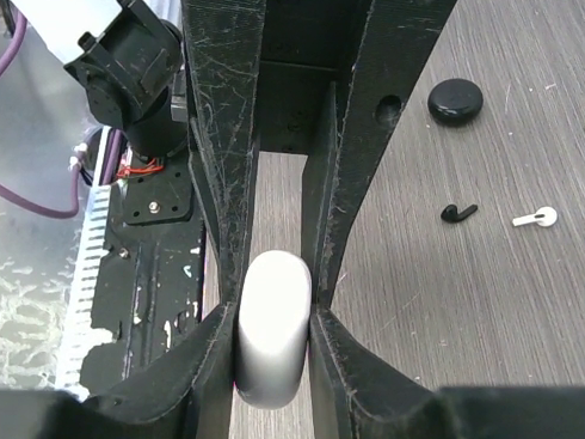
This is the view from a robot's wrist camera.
Hauling the black earbud at (450, 215) over to the tiny white earbud at (546, 215), which side of the black earbud at (450, 215) is the trailing side, right or left?
Answer: left
In standard image coordinates, where y grows downward, which of the black disc or the tiny white earbud at (546, 215) has the larger y value?
Answer: the tiny white earbud
Which of the tiny white earbud at (546, 215) or the black disc would a wiper moving upward from the image's bottom border reach sooner?
Answer: the tiny white earbud
From the middle of the image, which direction, right or left, should a sideways sweep go so that it reaches the border having never met the black disc?
Answer: left
Quick one, camera's view: which side of the tiny white earbud at (546, 215) is farther from the gripper, right or left?
Answer: right
